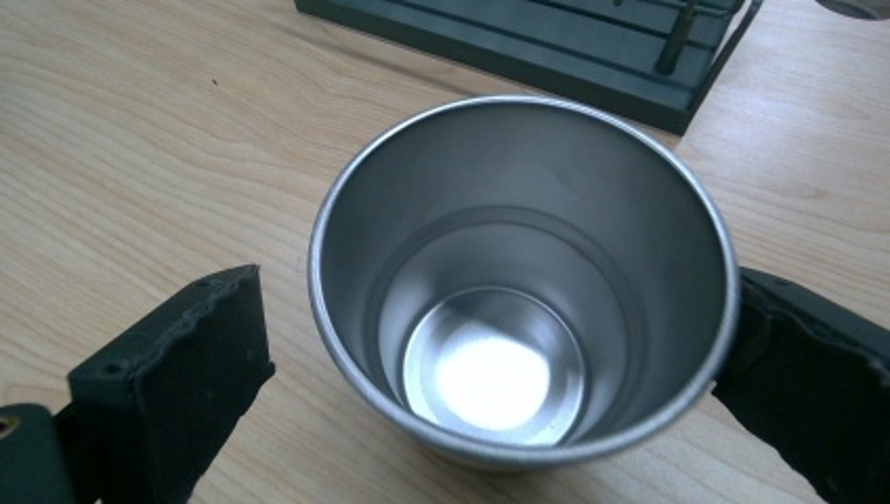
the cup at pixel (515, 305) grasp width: 0.069 m
